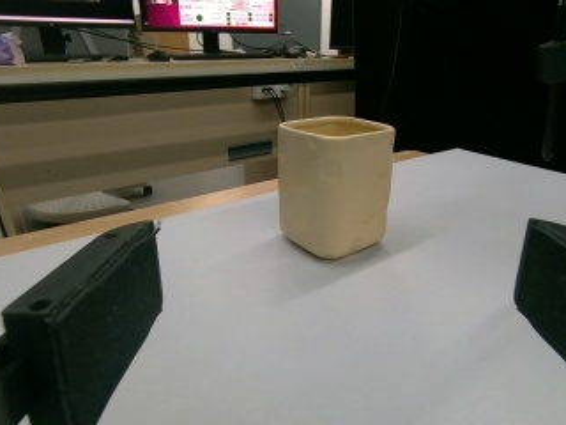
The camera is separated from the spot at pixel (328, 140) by 0.28 metres.
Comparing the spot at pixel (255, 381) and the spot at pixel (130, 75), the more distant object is the spot at pixel (130, 75).
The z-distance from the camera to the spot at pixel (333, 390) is 0.21 metres.
